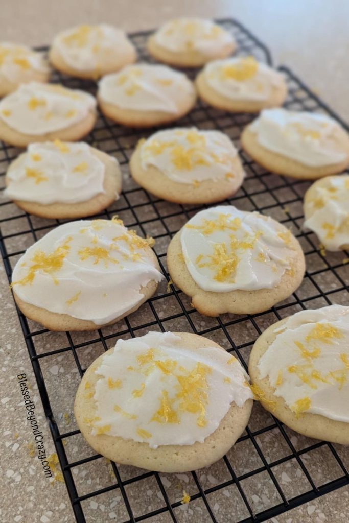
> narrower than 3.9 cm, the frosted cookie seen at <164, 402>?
no
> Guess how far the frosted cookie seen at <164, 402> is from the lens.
25.5 cm
